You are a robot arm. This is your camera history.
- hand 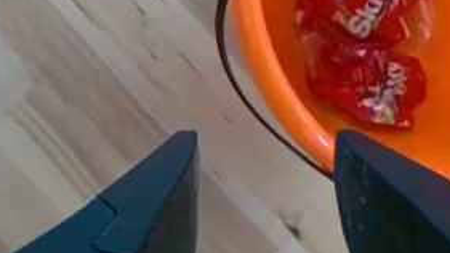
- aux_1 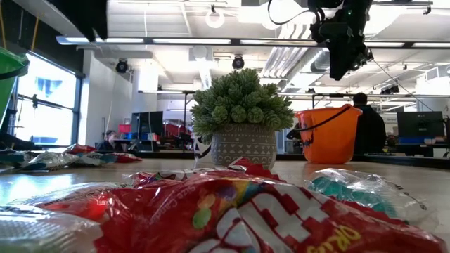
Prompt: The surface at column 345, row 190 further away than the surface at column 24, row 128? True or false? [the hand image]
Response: False

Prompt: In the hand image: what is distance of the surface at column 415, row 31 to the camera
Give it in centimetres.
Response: 29.7 cm

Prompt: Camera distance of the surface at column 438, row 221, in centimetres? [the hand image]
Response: 6.9 cm

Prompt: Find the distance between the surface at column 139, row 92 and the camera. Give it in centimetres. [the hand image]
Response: 30.6 cm

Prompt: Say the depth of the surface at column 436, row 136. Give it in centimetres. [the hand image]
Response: 24.1 cm

